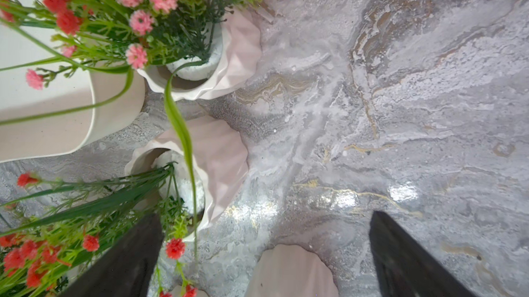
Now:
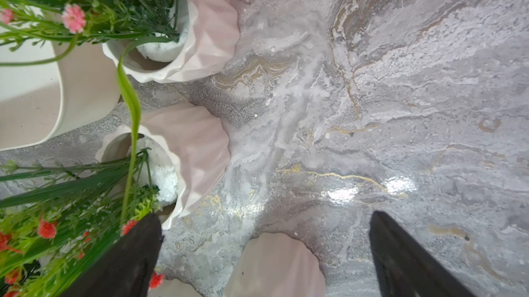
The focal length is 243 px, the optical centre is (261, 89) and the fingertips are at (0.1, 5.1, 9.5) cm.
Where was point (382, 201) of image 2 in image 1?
[397, 218]
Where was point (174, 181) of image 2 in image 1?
[199, 194]
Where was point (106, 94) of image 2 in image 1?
[131, 106]
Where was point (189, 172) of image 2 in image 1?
[215, 187]
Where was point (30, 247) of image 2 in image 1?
[75, 259]
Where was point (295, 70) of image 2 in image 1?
[314, 89]
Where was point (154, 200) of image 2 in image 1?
[182, 213]
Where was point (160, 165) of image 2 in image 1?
[185, 179]
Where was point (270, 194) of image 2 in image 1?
[286, 207]
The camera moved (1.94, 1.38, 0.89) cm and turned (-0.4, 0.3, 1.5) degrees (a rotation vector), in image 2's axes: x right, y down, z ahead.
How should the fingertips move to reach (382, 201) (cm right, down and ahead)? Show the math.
Match in image 1: (397, 218)
Lens distortion: small
Without the rotation = (397, 218) rotated by (0.4, -0.3, -1.5) degrees = (398, 212)
Disparity in x = 398 − 382 = 16 px
Pixels from centre = 398 − 261 = 137 px
Depth = (focal length × move right − pixels from centre × move ahead) / disparity = (243 × 1.94 − 137 × 0.89) / 16 = (471.42 − 121.93) / 16 = 349.49 / 16 = 21.8 cm
Right of the camera ≈ 10.9 cm
Down from the camera ≈ 9.5 cm
From the fingertips = (right, down, depth) − fingertips = (10.9, 9.5, 21.8) − (0.1, 5.1, 9.5) = (10.8, 4.4, 12.3) cm
Between the fingers? no
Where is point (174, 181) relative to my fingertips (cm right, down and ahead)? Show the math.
Match in image 1: (199, 194)
Lens distortion: small
Without the rotation = (199, 194) rotated by (0.4, -0.3, -1.5) degrees = (201, 194)
Disparity in x = 201 − 174 = 27 px
Pixels from centre = 201 − 261 = -60 px
Depth = (focal length × move right − pixels from centre × move ahead) / disparity = (243 × 1.94 − (-60) × 0.89) / 27 = (471.42 − (-53.4)) / 27 = 524.82 / 27 = 19.4 cm
Right of the camera ≈ -7.0 cm
Down from the camera ≈ 6.9 cm
From the fingertips = (right, down, depth) − fingertips = (-7.0, 6.9, 19.4) − (0.1, 5.1, 9.5) = (-7.1, 1.8, 9.9) cm
Between the fingers? no
